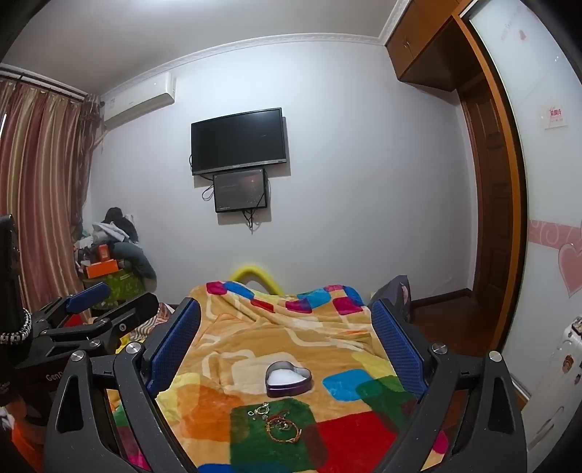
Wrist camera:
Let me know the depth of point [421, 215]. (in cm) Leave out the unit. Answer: 161.2
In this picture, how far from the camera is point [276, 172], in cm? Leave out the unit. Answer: 162.9
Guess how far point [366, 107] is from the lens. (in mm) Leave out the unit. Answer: 1511
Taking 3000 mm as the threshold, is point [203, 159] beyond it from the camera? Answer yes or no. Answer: no
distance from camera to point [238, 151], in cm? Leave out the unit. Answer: 153.9
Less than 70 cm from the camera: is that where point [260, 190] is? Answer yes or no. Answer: no
